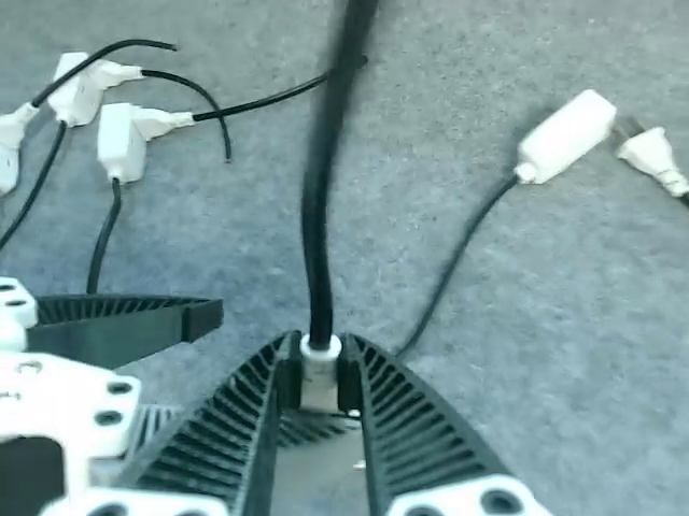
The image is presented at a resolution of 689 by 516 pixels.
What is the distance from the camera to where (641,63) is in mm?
320

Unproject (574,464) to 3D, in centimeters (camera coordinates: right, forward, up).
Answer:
(10.8, 22.7, -9.8)

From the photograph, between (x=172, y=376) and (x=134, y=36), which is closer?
(x=172, y=376)

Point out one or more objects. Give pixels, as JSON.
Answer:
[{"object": "stiff cord", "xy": [322, 192]}]

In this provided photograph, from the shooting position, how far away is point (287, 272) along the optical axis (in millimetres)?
306

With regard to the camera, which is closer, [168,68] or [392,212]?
[392,212]

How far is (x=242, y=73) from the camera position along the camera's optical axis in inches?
15.75

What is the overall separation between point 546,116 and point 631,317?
140 millimetres

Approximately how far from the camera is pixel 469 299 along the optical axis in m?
0.273

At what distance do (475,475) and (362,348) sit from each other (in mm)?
51

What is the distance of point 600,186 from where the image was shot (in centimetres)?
28.7

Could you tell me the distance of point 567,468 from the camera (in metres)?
0.227

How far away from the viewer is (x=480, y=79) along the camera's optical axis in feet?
1.131

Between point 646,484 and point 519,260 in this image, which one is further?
point 519,260

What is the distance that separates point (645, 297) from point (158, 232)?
30.2 cm

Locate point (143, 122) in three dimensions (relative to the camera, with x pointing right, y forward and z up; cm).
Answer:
(-14.7, 36.7, 9.9)

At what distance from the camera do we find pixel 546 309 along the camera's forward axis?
261 mm

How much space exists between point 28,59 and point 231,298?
357 millimetres
